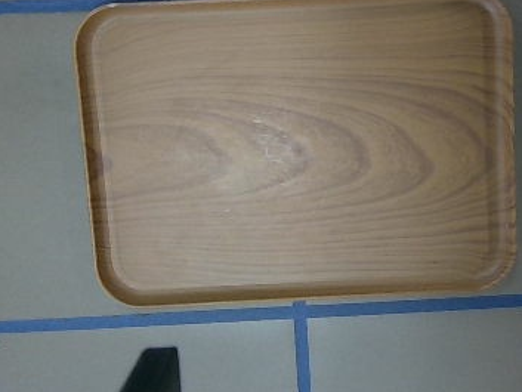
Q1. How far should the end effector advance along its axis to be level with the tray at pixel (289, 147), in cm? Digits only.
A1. 34.1

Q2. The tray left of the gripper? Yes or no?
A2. yes

